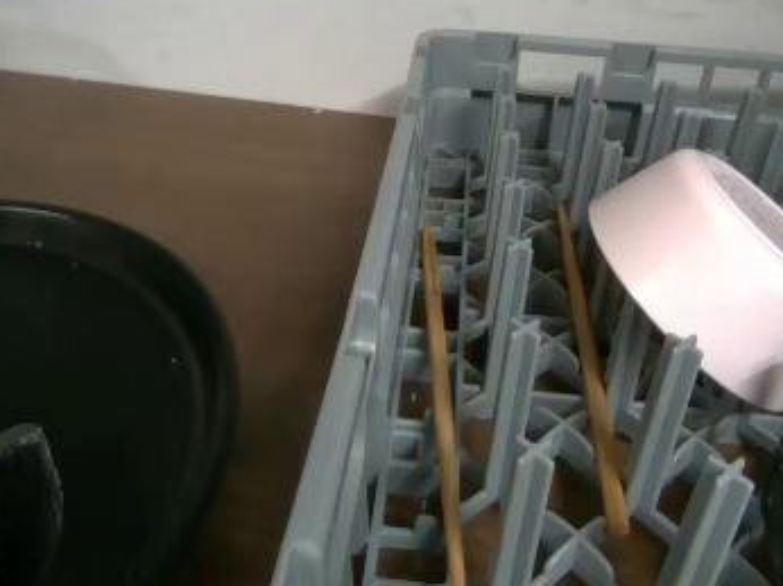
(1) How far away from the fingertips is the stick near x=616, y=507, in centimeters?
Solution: ~21.5 centimeters.
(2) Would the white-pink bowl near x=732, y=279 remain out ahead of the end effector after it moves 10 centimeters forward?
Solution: Yes.
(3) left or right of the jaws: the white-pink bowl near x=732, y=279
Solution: Right.
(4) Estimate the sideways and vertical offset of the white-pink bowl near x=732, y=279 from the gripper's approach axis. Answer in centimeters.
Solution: Right by 12.4 centimeters, down by 7.2 centimeters.
